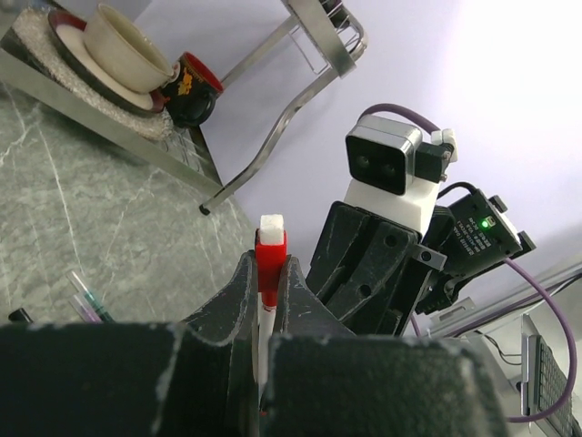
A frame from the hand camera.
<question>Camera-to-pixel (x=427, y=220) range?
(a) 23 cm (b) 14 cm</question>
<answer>a</answer>
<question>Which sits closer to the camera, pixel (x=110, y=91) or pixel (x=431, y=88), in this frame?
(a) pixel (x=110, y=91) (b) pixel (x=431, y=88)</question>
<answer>a</answer>
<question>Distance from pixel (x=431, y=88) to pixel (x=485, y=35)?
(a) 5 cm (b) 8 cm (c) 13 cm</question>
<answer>c</answer>
